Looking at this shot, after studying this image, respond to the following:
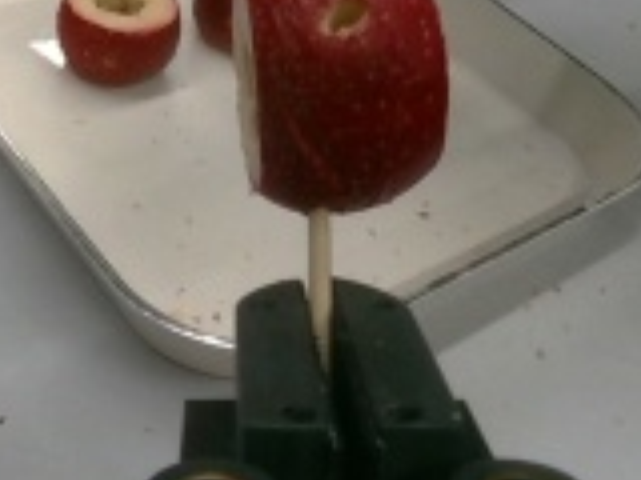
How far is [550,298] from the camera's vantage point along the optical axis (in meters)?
0.204

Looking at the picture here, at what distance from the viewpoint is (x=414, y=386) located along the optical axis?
0.264 ft

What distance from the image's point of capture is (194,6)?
0.751 feet

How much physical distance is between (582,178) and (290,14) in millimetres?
167

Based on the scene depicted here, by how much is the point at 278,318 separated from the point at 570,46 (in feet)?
0.734

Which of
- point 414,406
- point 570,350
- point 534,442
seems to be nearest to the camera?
point 414,406

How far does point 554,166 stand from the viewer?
0.236 m

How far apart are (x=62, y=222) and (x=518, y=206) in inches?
4.51

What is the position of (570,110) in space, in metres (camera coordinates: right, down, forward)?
(0.066, -0.034, 0.244)

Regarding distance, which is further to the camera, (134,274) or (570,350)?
(570,350)

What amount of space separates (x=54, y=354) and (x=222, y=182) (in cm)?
6.0

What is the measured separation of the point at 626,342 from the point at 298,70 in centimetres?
14.0

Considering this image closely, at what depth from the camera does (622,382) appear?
190 millimetres

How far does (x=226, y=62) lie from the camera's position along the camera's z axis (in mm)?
231

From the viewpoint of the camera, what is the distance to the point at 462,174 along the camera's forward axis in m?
0.223

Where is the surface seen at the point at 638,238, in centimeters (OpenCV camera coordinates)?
(7.9, 0.0, 22.8)

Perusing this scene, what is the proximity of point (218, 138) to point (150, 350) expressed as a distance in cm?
6.4

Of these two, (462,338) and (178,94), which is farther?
(178,94)

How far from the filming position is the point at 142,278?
172 mm

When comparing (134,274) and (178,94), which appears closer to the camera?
(134,274)

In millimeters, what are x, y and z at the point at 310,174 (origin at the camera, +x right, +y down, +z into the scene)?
(-1, -7, 89)

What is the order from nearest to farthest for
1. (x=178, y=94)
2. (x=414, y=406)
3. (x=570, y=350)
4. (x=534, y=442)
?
(x=414, y=406) < (x=534, y=442) < (x=570, y=350) < (x=178, y=94)

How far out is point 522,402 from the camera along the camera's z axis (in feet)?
0.588
